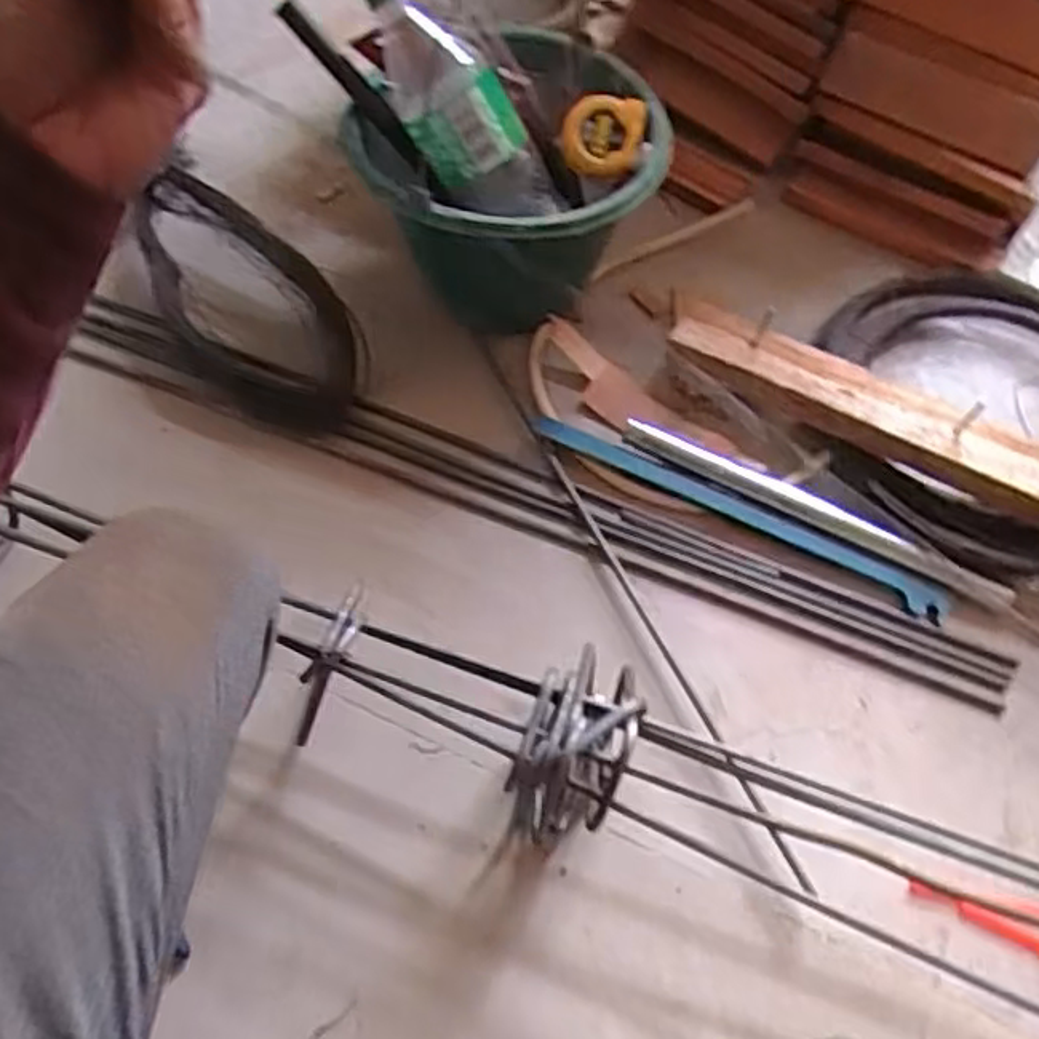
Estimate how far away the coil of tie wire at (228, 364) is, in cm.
90.8
